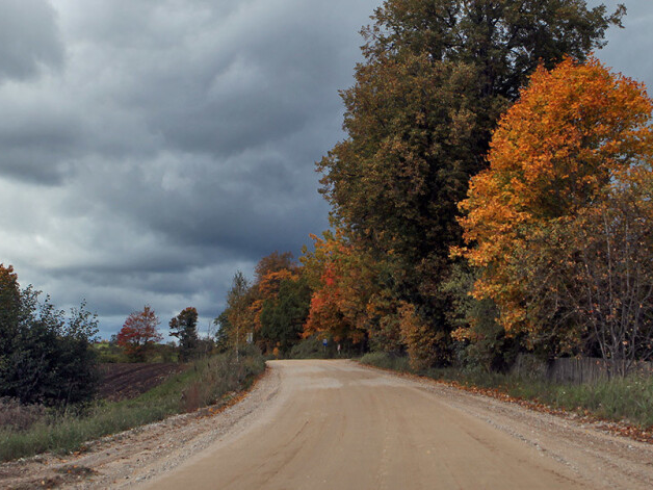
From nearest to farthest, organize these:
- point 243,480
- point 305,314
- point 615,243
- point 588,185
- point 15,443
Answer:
point 243,480, point 15,443, point 615,243, point 588,185, point 305,314

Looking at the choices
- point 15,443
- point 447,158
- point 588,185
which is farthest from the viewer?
point 447,158

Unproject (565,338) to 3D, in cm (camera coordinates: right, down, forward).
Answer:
(655, 257, 1456)

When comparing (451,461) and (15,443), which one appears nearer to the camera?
(451,461)

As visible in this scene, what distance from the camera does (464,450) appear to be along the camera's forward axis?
8.20 m

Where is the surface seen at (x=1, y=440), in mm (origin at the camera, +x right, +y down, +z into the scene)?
(-5925, 3564, 9575)

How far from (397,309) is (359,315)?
10.8m

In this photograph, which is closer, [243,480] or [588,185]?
[243,480]

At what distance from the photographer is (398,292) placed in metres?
26.9

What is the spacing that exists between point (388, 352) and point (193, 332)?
85.5ft

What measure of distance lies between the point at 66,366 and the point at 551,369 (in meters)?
15.9

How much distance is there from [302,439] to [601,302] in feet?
28.2

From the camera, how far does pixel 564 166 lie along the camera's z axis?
624 inches

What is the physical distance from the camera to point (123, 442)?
33.4 ft

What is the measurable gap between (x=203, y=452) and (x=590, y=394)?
9.47m

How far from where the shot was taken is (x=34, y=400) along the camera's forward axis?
17.0 metres

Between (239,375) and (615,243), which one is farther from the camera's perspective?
(239,375)

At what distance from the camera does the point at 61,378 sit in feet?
58.8

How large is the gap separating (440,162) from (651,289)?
10205 mm

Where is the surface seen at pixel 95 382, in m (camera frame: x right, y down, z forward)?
(-8.49, 5.04, 19.31)

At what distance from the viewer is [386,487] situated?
6.23m

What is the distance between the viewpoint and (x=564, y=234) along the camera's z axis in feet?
46.1

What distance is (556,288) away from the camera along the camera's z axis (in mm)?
13872
